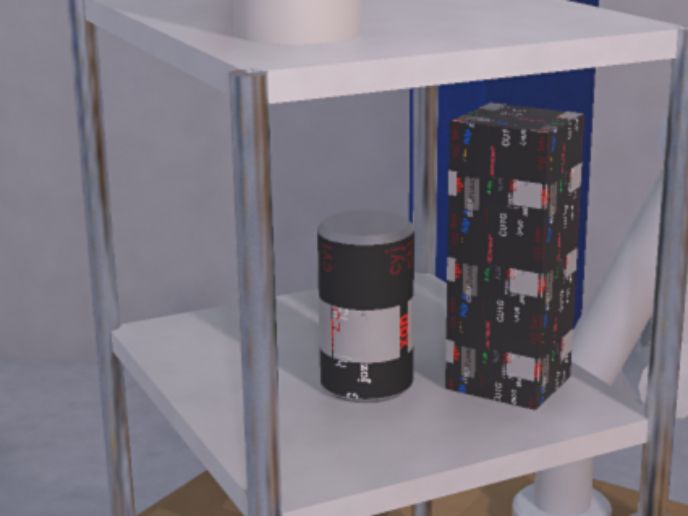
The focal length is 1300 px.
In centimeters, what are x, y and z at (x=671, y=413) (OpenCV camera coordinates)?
(21.8, 10.4, 86.0)

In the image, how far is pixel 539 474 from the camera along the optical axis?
121.7cm

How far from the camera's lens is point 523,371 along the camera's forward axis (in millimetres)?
876

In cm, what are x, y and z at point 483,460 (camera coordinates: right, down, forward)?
(8.8, 12.8, 81.6)

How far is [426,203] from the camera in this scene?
111.9 centimetres

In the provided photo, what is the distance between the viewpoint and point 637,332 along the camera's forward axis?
3.811 ft

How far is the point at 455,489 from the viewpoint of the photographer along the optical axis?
2.660ft

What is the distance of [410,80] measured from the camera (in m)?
0.710

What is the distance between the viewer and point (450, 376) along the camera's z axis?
35.78 inches

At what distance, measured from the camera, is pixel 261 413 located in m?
0.720

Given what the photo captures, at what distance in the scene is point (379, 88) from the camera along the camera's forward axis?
27.68 inches

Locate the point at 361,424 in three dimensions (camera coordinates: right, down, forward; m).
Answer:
(0.012, 0.111, 0.865)
